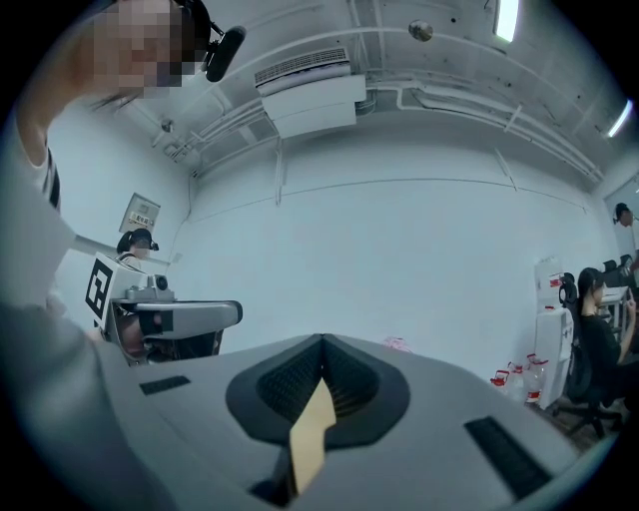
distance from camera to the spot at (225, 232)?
1.569 m.

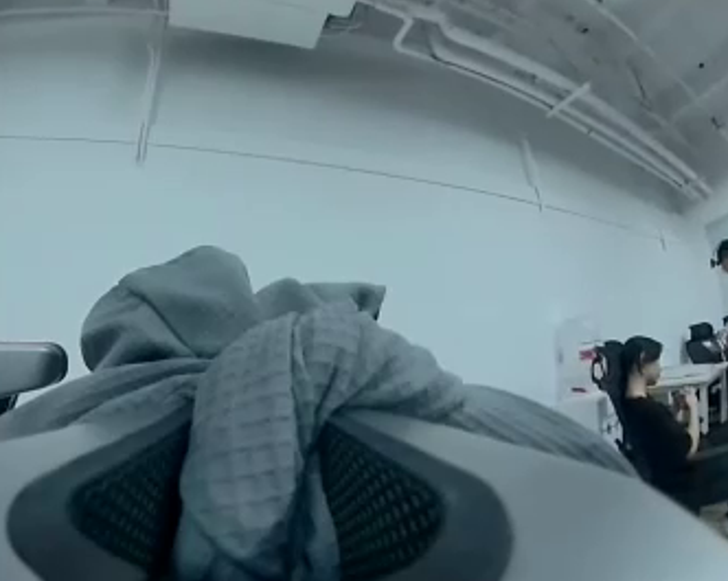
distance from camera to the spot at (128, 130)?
1.219 m.

